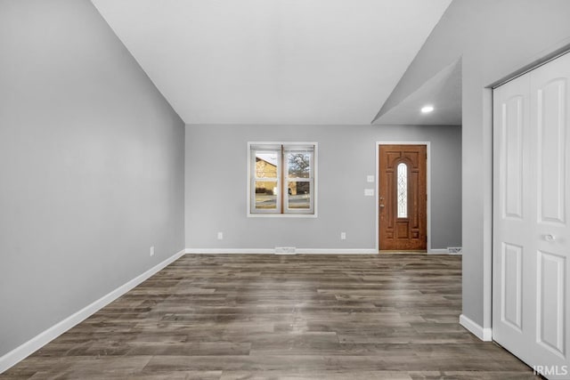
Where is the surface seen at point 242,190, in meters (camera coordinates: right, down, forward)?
(-0.83, 0.02, 5.44)

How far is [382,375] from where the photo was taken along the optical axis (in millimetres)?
1822

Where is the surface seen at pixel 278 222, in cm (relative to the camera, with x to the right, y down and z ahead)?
(-13, 64, 546)

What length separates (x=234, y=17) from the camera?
3.05 metres

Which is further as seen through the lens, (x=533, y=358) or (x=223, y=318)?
(x=223, y=318)

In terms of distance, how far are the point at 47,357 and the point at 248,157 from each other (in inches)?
158

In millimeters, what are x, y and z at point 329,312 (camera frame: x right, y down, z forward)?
(443, 1211, 2748)

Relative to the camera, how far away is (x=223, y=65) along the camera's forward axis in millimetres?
3789

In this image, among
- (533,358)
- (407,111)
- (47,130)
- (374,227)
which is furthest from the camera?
(374,227)

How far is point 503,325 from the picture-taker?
83.7 inches

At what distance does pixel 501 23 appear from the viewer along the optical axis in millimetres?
2061

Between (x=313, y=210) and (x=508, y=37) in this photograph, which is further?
(x=313, y=210)

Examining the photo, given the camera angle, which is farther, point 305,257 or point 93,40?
point 305,257

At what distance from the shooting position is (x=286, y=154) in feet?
18.2

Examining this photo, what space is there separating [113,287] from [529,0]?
440cm

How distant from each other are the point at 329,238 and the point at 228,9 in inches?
160

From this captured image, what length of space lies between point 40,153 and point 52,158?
12cm

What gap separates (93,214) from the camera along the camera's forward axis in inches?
110

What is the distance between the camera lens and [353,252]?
17.7 ft

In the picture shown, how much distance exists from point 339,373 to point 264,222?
12.3 ft

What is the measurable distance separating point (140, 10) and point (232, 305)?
326cm

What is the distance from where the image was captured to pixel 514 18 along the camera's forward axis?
196cm

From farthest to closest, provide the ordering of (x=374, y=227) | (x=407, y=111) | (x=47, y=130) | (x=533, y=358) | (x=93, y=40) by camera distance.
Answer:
(x=374, y=227) > (x=407, y=111) > (x=93, y=40) > (x=47, y=130) > (x=533, y=358)
